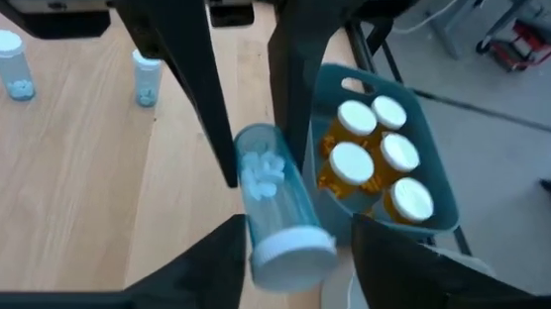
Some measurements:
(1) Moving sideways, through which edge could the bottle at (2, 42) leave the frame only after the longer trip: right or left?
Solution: Right.
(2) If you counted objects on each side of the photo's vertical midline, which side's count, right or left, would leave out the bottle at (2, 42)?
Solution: Right.
